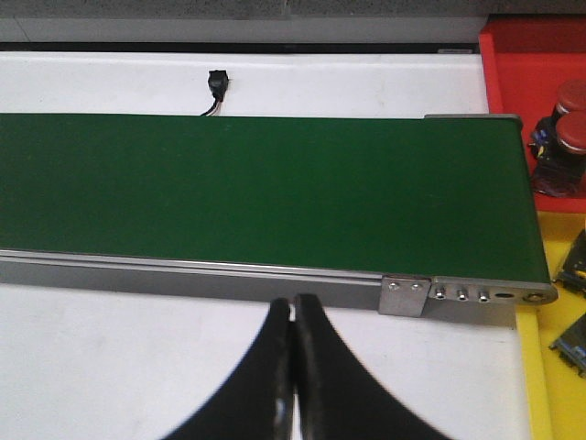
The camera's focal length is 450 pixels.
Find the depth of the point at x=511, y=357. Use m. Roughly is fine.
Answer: I'd say 0.34 metres.
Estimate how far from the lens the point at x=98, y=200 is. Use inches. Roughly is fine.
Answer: 15 inches or so.
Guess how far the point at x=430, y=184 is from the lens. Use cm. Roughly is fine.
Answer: The camera is 35 centimetres from the point at x=430, y=184.
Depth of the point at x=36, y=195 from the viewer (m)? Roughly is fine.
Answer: About 0.39 metres from the camera.
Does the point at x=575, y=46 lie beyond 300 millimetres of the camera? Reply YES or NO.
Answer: YES.
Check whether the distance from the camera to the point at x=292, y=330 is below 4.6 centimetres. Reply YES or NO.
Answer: NO.
